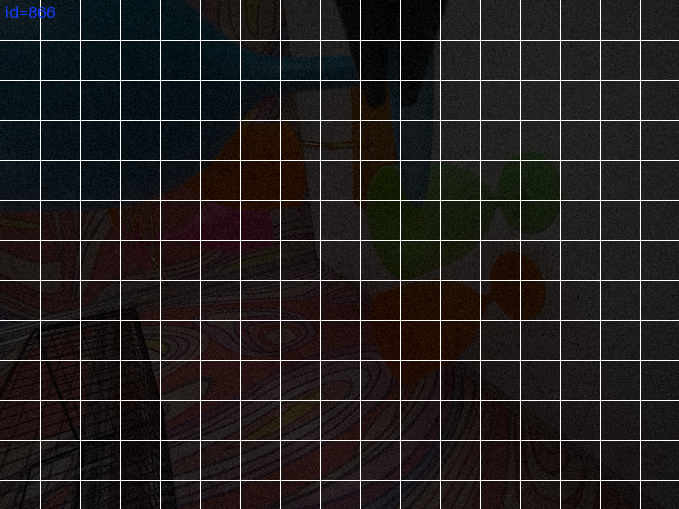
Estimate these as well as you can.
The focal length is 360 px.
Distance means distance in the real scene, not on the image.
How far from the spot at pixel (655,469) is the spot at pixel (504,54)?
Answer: 39.4 centimetres.
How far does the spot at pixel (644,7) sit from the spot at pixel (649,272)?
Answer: 18.1 centimetres.
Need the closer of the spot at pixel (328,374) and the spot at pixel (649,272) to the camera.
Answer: The spot at pixel (649,272).
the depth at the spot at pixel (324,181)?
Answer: 80.3 centimetres.
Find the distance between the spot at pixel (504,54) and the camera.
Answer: 34.7 centimetres.
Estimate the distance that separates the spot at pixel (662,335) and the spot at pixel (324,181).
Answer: 65.2 centimetres.
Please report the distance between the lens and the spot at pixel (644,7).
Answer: 23.6 centimetres.
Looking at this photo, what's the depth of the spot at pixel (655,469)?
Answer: 27.5 centimetres.
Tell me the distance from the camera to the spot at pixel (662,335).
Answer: 25.5 centimetres.
